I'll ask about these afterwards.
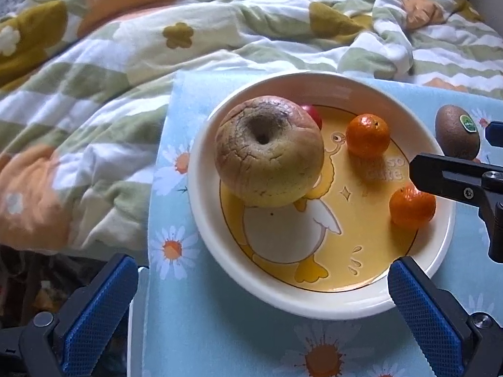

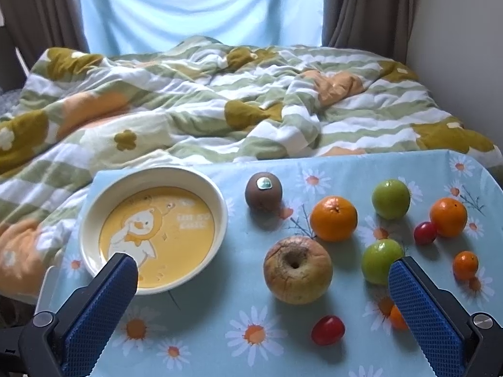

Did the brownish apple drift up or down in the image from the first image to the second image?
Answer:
down
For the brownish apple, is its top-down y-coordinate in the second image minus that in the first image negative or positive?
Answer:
positive
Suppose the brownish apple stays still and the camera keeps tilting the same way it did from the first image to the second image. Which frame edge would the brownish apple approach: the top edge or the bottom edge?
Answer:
the bottom edge
